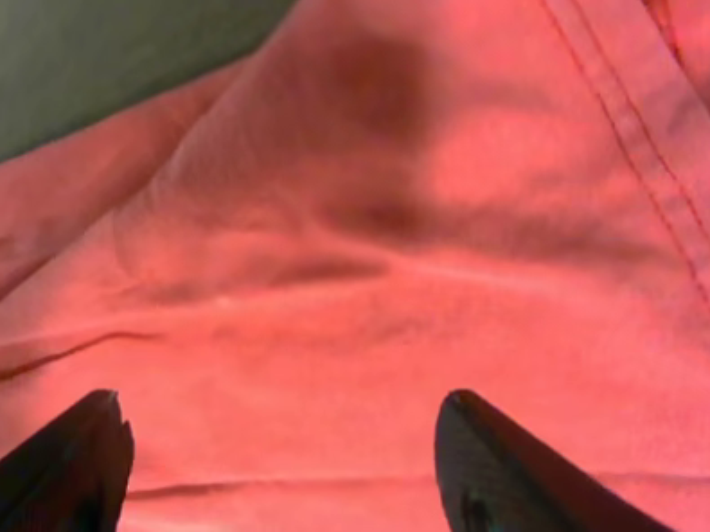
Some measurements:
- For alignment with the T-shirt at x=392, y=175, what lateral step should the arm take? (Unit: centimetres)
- Right: 3.3cm.
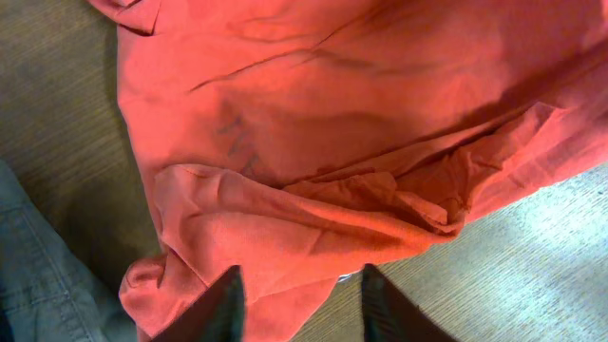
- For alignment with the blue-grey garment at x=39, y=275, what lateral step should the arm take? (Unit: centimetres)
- Left: 16.6cm.
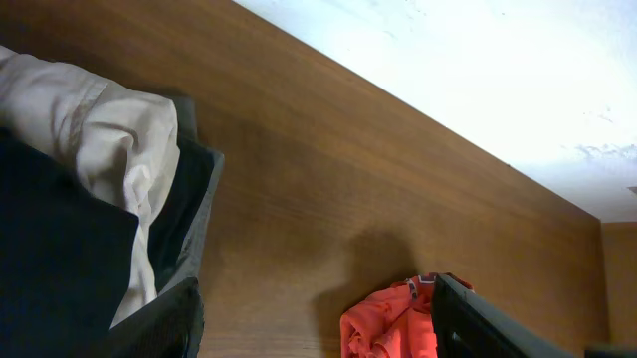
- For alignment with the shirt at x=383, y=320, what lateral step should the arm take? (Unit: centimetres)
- Right: 7.9cm.
